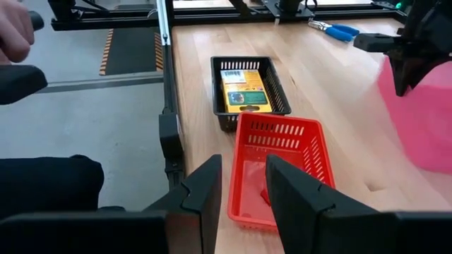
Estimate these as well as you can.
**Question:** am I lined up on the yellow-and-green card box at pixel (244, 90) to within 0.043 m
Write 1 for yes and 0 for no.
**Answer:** 1

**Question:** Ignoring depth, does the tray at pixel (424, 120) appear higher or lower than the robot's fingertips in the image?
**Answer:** In the image, the tray at pixel (424, 120) appears higher than the robot's fingertips.

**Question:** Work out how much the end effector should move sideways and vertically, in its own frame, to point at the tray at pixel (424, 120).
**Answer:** Go 0.283 m to the right and 0.055 m down.

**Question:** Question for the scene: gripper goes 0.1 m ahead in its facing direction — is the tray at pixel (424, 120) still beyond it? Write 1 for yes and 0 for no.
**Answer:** 1

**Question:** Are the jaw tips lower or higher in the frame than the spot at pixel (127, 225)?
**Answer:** In the frame, the jaw tips appear higher than the spot at pixel (127, 225).

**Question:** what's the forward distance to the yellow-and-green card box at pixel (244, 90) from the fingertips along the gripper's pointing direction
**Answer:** Around 0.290 m forward.

